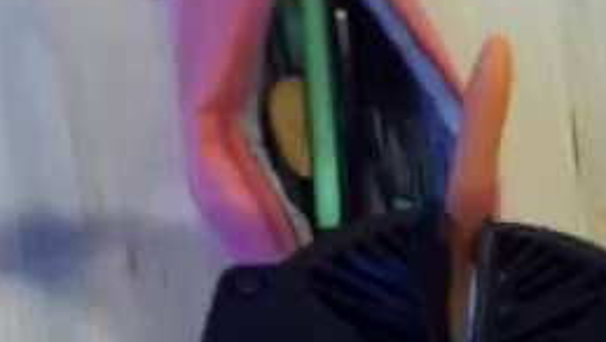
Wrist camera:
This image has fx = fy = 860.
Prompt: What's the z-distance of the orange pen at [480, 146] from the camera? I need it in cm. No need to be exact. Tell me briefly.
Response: The depth of the orange pen at [480, 146] is 19 cm.

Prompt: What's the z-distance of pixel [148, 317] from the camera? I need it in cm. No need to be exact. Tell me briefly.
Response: The depth of pixel [148, 317] is 37 cm.

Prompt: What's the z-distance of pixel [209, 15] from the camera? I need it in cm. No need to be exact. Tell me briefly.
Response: The depth of pixel [209, 15] is 31 cm.

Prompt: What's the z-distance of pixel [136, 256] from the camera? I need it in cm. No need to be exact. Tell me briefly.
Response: The depth of pixel [136, 256] is 37 cm.

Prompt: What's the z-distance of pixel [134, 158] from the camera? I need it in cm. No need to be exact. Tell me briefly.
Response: The depth of pixel [134, 158] is 37 cm.

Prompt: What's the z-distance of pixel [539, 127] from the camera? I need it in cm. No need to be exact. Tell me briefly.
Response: The depth of pixel [539, 127] is 40 cm.

